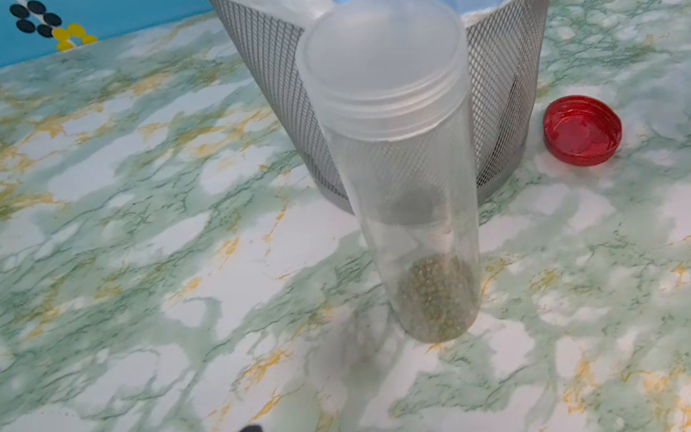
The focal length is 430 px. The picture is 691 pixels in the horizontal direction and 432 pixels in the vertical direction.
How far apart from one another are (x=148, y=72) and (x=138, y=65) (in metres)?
0.018

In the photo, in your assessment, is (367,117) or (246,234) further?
(246,234)

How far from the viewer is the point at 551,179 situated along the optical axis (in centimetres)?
30.4

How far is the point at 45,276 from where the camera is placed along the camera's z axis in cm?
37.3

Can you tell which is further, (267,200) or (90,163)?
(90,163)

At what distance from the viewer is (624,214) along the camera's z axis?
270mm

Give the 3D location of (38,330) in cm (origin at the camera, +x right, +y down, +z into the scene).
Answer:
(-18.6, 6.8, 34.7)

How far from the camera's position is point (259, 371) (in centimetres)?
28.3

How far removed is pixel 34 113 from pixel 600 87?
526mm

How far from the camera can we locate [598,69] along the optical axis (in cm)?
35.9

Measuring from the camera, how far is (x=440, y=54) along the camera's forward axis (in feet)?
0.440

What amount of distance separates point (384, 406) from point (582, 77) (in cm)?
31.5

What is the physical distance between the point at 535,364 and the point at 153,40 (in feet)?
1.661

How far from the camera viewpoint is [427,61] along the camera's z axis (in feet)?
0.439

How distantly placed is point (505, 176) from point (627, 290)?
0.381ft

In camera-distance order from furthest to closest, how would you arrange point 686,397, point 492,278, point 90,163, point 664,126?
1. point 90,163
2. point 664,126
3. point 492,278
4. point 686,397

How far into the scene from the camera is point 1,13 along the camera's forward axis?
0.561 meters

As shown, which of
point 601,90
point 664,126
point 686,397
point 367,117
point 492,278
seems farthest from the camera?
point 601,90

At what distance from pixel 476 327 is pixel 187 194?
249 millimetres

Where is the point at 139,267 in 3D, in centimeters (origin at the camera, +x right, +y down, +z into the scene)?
(-13.5, 3.2, 35.5)

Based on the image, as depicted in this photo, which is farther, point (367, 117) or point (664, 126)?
point (664, 126)

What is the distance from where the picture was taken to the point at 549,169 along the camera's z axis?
1.014 ft

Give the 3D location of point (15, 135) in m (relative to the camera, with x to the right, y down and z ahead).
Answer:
(-0.278, -0.069, 0.481)
